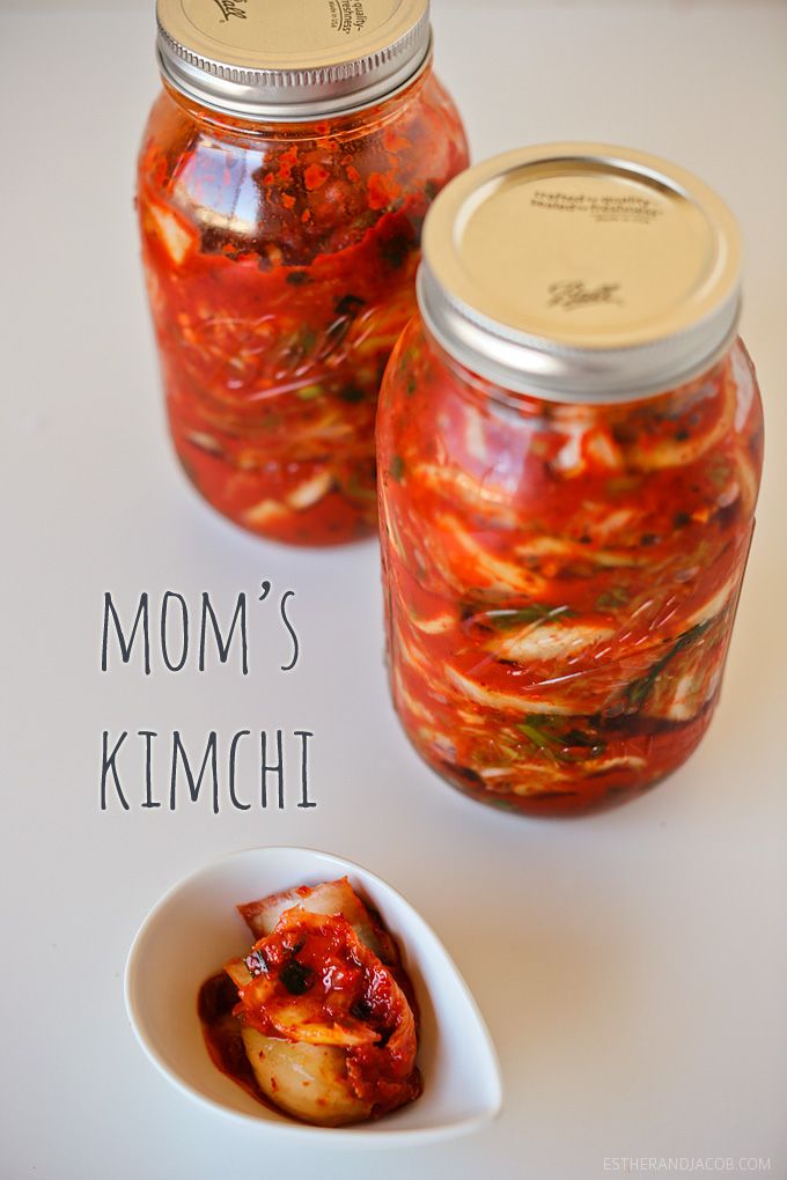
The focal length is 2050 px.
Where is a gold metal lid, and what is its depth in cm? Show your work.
Location: (580, 272)
Edge pixels: (424, 259), (737, 286)
Span in the image = √((737 − 424)² + (286 − 259)²) = 314 px
True span ≈ 9.0 cm
Distance = focal length × true span ÷ span in the image = 2050 × 9.0 ÷ 314 = 58.8 cm
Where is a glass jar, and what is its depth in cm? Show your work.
Location: (566, 476)
Edge pixels: (543, 811), (590, 145)
Span in the image = √((590 − 543)² + (811 − 145)²) = 668 px
True span ≈ 19.9 cm
Distance = focal length × true span ÷ span in the image = 2050 × 19.9 ÷ 668 = 61.1 cm
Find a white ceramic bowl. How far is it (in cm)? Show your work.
Location: (225, 936)
Edge pixels: (139, 929), (497, 1077)
Span in the image = √((497 − 139)² + (1077 − 929)²) = 387 px
True span ≈ 11.9 cm
Distance = focal length × true span ÷ span in the image = 2050 × 11.9 ÷ 387 = 63.0 cm
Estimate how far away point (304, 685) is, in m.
0.765
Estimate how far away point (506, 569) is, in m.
0.617
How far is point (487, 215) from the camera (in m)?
0.606
